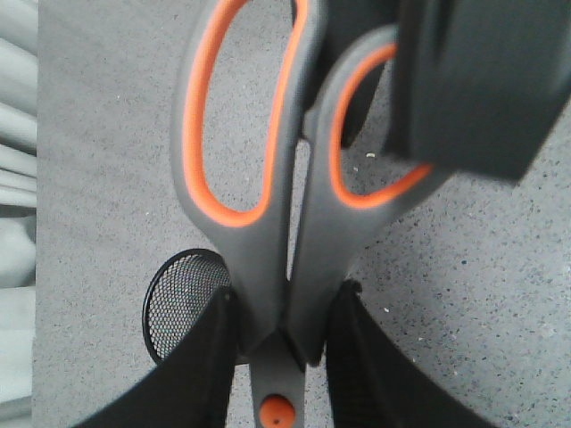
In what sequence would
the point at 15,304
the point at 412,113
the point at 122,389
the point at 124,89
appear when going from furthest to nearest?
1. the point at 124,89
2. the point at 15,304
3. the point at 122,389
4. the point at 412,113

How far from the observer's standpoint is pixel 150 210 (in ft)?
1.623

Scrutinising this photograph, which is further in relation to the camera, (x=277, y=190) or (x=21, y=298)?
(x=21, y=298)

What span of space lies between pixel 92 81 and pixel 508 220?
21.57 inches

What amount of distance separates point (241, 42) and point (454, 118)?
469mm

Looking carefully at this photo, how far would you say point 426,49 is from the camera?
0.064 meters

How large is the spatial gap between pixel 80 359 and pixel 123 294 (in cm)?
8.4

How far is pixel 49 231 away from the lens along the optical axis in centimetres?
56.8

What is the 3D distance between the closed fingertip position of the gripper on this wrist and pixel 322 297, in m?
0.012

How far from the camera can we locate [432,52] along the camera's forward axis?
6.4 cm

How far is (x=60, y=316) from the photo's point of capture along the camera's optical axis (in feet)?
1.684

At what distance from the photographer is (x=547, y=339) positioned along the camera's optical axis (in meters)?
0.292

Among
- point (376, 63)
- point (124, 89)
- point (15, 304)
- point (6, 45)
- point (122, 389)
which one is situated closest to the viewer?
point (376, 63)

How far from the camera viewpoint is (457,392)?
30.8cm

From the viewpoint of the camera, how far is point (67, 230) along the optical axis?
551 millimetres

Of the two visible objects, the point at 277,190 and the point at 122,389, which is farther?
the point at 122,389

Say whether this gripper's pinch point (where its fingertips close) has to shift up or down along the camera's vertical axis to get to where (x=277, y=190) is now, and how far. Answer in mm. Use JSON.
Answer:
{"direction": "up", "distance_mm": 35}

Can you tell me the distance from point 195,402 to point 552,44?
0.237 feet

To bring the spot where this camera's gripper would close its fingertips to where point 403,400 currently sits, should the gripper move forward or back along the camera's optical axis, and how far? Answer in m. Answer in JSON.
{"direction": "back", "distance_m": 0.048}

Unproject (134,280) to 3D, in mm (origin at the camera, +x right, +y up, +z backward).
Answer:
(-164, -91, -477)

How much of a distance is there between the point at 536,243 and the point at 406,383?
28.3 cm

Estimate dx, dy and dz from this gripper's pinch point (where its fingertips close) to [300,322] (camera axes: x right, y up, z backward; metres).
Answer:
(0.004, -0.001, -0.002)

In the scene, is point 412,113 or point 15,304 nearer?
point 412,113

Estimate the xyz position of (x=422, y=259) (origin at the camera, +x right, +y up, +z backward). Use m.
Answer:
(0.106, -0.049, -0.342)

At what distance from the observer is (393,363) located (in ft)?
0.260

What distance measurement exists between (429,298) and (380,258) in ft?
0.158

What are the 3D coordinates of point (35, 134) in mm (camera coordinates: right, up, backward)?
(-367, 91, -649)
